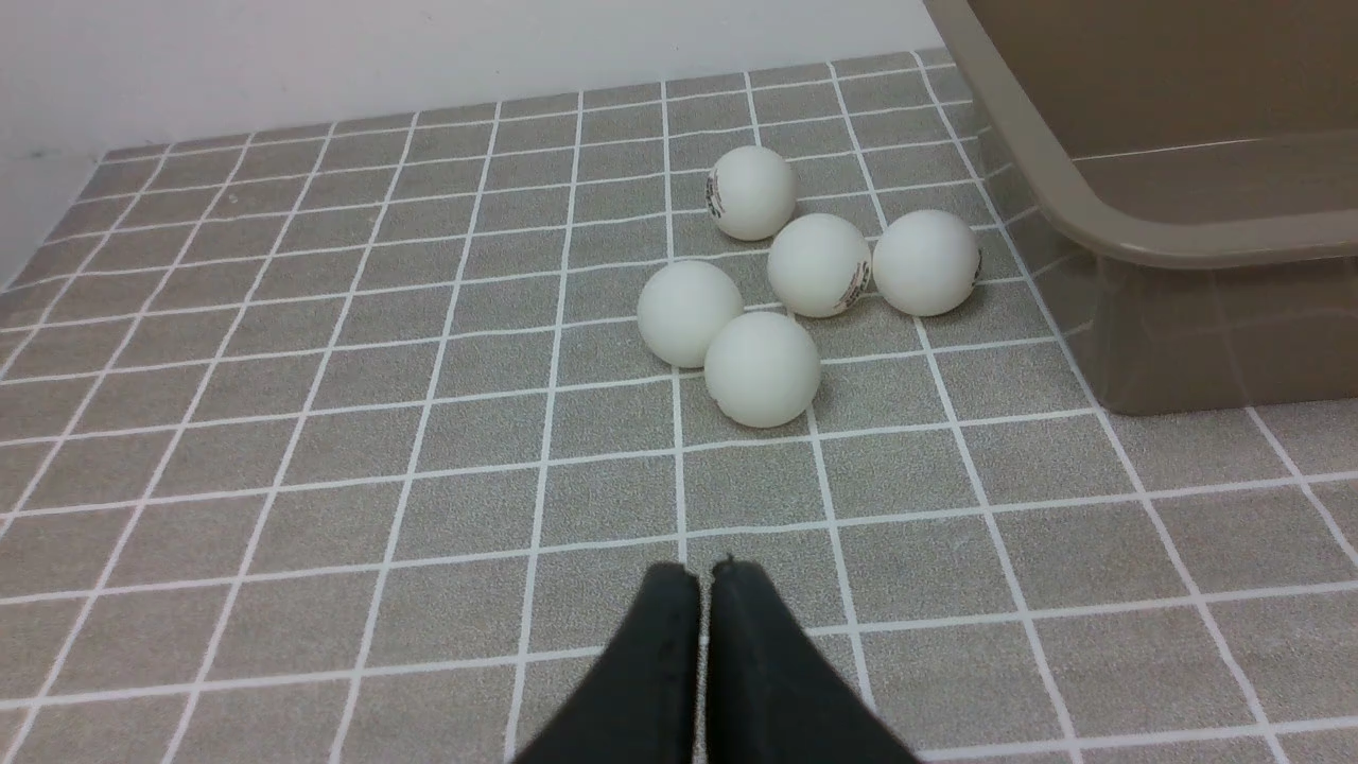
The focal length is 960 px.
Estimate depth: the ball near (761, 372). Answer in cm. Digits only.
Answer:
31.7
Width of the ball near (761, 372) please. Answer in cm. Digits only.
Answer:
3.9
